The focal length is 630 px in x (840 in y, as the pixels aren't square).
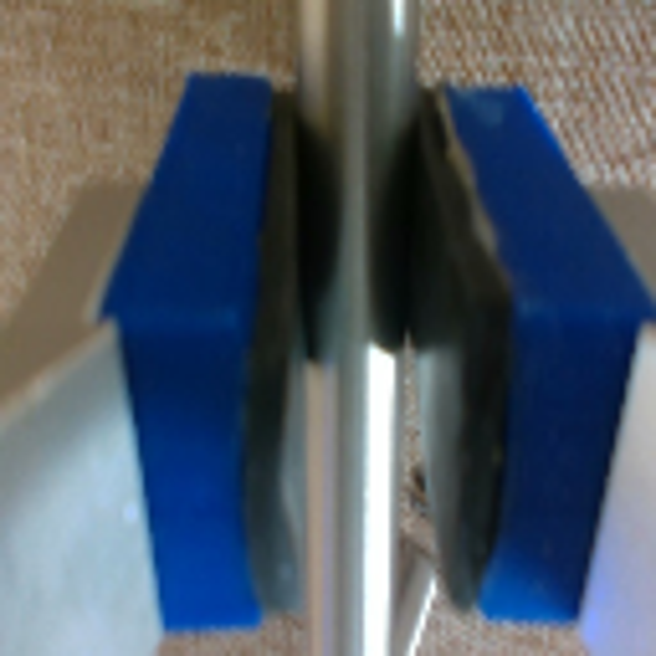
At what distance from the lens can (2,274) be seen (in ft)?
0.73
